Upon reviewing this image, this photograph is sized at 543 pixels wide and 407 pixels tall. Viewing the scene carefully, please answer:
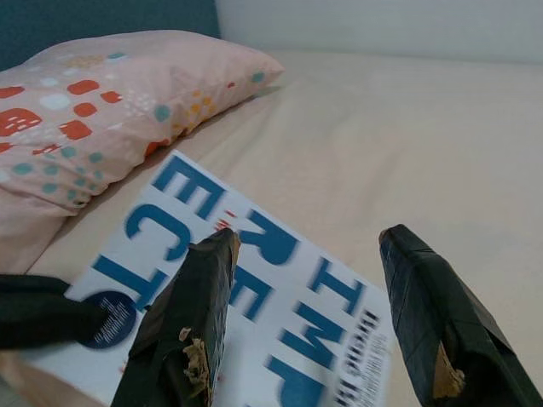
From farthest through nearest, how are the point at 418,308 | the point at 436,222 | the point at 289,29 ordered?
1. the point at 289,29
2. the point at 436,222
3. the point at 418,308

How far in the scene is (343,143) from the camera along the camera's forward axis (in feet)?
1.620

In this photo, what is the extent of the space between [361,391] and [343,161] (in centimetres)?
31.3

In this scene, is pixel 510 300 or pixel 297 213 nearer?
pixel 510 300

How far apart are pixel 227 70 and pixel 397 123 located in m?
0.298

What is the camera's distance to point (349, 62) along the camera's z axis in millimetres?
804

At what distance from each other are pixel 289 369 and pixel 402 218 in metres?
0.226

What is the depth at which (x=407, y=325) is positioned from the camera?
85 millimetres

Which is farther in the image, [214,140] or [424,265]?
[214,140]

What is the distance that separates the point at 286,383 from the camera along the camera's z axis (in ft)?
0.604

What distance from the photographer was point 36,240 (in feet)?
1.243

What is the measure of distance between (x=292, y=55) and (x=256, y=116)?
1.213 ft

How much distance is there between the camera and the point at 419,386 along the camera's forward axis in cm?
7.7

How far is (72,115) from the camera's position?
418 mm

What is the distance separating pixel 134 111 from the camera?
18.13 inches

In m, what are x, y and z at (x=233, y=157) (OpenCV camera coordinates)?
(-0.053, -0.067, 0.498)

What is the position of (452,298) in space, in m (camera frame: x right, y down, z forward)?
(0.037, 0.019, 0.071)

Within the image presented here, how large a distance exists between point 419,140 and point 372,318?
34.0 centimetres

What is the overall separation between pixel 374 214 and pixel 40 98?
16.30 inches

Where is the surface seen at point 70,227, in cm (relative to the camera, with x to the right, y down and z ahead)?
(-23.9, 2.9, 41.2)

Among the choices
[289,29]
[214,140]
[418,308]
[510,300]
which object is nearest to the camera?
[418,308]

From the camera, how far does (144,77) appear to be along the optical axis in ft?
1.601

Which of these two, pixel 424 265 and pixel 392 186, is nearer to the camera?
pixel 424 265
